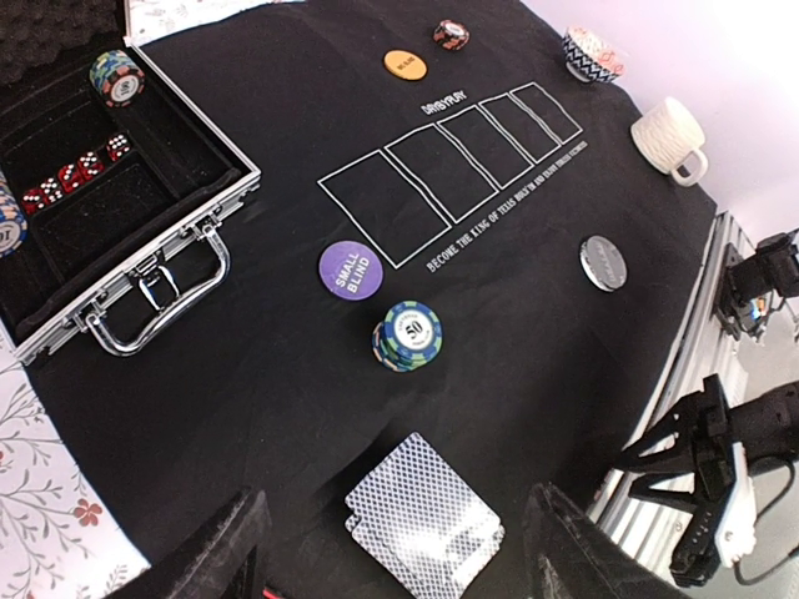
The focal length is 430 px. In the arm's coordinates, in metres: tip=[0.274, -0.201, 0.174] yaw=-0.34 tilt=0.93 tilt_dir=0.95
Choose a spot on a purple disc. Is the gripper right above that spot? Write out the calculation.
Purple disc: pixel (351, 268)
Spot straight below the gripper: (302, 489)
Offset right in the picture ≈ 0.024 m
Offset up in the picture ≈ 0.154 m
Picture right, in the arm's axes = (cos(yaw), sin(yaw)) = (cos(-0.34), sin(-0.34)) = (0.943, -0.333)
Picture up, in the arm's axes = (-sin(yaw), cos(yaw)) = (0.333, 0.943)
Move = offset right * picture right + offset up * picture up = 0.024 * (0.943, -0.333) + 0.154 * (0.333, 0.943) = (0.074, 0.137) m
New position = tip + move = (0.274, -0.201) + (0.074, 0.137) = (0.348, -0.064) m
Length of the move = sqrt(0.074^2 + 0.137^2) = 0.156 m
Lined up (within 0.02 m)? 0.156 >= 0.02, so no
